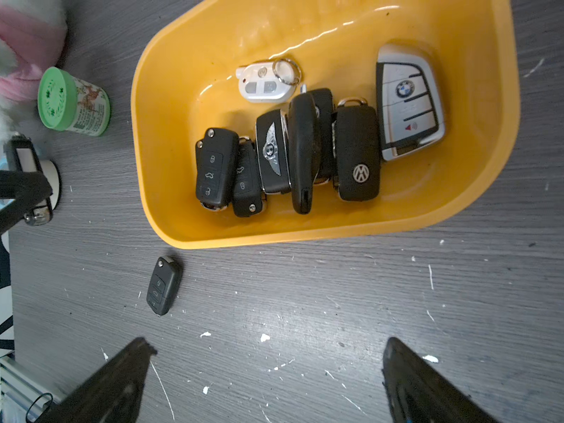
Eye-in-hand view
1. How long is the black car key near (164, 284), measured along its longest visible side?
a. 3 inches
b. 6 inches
a.
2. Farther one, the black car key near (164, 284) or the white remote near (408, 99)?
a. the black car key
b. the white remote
a.
